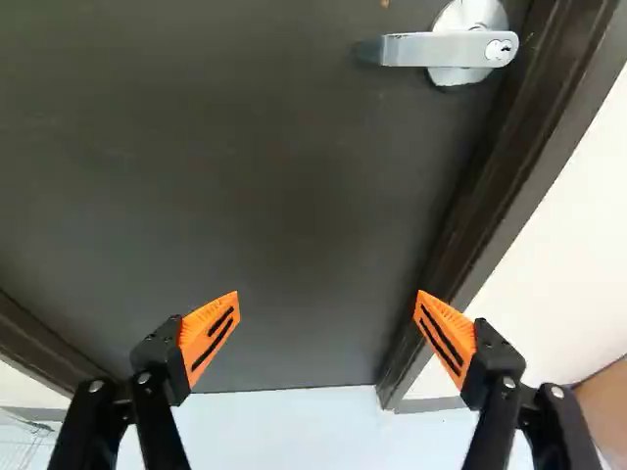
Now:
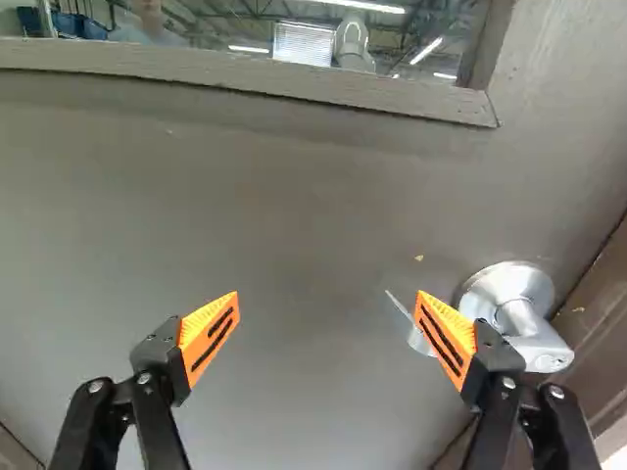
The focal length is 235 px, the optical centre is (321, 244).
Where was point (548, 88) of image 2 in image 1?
out of view
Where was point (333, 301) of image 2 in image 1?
[313, 76]
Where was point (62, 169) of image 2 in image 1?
out of view
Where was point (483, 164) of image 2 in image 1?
out of view
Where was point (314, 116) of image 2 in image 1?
out of view
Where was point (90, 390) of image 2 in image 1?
on the gripper
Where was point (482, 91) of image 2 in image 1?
out of view
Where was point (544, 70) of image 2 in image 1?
out of view
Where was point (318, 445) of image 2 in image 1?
[326, 263]
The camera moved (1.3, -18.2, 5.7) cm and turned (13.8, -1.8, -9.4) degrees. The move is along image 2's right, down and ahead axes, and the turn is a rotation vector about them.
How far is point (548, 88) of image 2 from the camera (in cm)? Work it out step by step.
In image 1: out of view, so can't triangulate
Depth by eye ≈ 15.6 cm
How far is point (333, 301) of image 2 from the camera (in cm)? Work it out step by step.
In image 1: (313, 76)
Lens distortion: small
With the camera's turn undone = (313, 76) rotated by (-13.8, 1.8, 9.4) degrees = (341, 151)
Shift in y = 151 - 301 = -150 px
Pixels from centre = 151 - 244 = -93 px
Depth = (focal length × move down - pixels from centre × move ahead) / shift = (235 × (-18.2) - (-93) × 5.7) / (-150) = (-4277 - (-530.1)) / (-150) = -3746.9 / (-150) = 25.0 cm
